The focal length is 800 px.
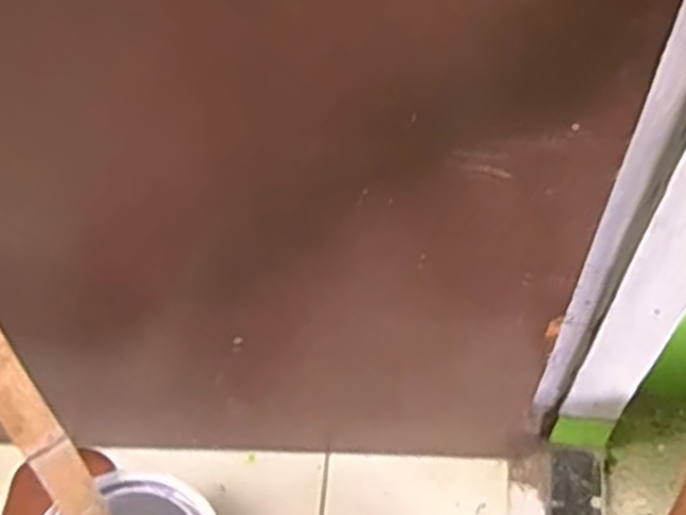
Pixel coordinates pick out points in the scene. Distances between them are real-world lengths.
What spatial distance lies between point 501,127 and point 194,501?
0.27 meters

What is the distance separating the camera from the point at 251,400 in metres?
0.84

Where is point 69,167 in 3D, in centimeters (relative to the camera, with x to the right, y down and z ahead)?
(-22.2, -7.1, 66.8)

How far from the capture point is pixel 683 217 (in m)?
0.55

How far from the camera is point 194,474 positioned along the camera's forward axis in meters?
0.94

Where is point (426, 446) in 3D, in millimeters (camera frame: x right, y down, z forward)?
(98, 223, 924)

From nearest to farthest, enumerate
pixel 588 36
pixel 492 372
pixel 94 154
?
pixel 588 36 → pixel 94 154 → pixel 492 372

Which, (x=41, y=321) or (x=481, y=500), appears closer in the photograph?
(x=41, y=321)

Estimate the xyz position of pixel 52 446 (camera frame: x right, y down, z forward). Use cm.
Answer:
(-15.0, 9.8, 41.5)

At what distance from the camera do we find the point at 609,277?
632 millimetres

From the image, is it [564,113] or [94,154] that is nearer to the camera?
[564,113]

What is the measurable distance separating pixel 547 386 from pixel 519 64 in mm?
493

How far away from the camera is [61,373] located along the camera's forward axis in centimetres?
78.2

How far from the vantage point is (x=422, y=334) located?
2.300 ft

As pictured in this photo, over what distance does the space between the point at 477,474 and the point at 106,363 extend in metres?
0.44

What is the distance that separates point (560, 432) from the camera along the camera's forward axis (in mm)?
927

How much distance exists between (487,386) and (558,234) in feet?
0.91

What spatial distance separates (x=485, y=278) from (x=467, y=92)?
184 millimetres

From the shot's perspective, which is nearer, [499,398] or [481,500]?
[499,398]

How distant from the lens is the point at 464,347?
2.344 ft

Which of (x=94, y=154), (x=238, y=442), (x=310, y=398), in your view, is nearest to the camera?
(x=94, y=154)

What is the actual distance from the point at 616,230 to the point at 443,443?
1.354 feet

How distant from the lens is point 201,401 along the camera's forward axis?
841 millimetres
